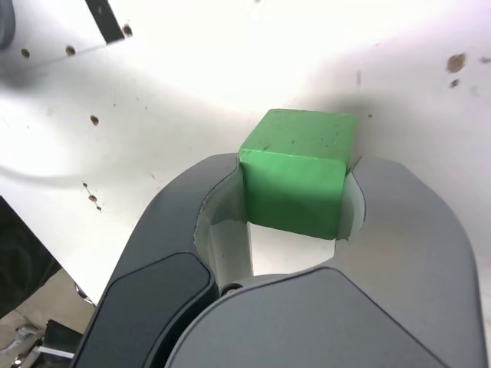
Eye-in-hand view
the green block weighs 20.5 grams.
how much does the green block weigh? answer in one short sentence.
the green block weighs 20.5 grams.
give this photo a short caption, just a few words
green block between gripper fingers
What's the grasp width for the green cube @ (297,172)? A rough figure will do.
4 cm.
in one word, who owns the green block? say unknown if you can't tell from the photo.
unknown
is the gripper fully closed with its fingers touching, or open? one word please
open
